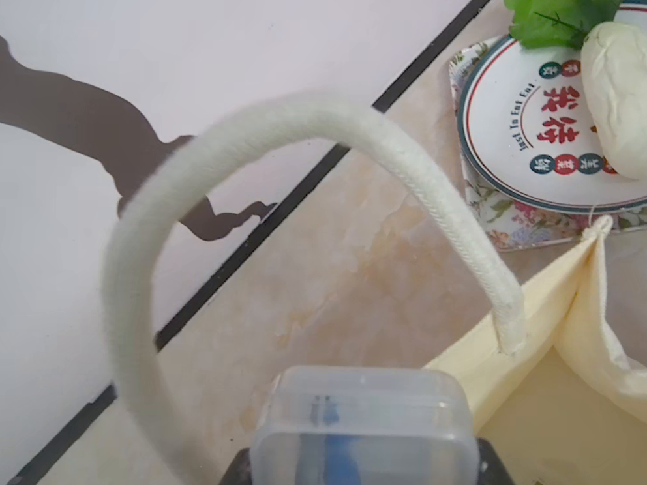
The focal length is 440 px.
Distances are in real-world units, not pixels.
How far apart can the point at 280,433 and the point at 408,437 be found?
2.3 centimetres

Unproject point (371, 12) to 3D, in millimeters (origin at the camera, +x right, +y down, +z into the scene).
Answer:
(50, -221, 437)

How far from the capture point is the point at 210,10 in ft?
1.170

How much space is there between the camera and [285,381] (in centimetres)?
9.0

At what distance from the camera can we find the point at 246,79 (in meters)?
0.401

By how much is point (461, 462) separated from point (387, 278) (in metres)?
0.281

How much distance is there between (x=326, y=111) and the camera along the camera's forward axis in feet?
0.319

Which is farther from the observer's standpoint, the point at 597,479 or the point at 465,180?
the point at 465,180

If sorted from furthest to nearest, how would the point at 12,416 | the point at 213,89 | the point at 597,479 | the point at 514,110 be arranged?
the point at 12,416 → the point at 213,89 → the point at 514,110 → the point at 597,479

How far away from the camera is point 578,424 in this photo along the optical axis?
0.249 meters

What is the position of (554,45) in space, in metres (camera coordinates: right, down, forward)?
(0.202, -0.162, 0.364)

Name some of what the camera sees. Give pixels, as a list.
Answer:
- bag (603, 427)

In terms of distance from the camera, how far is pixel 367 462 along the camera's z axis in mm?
79

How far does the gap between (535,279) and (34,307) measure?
39.4 cm

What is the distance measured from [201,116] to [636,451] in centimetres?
38.7

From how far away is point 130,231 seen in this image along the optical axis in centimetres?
10.0

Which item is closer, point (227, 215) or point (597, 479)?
point (597, 479)

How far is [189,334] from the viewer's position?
41.9 cm
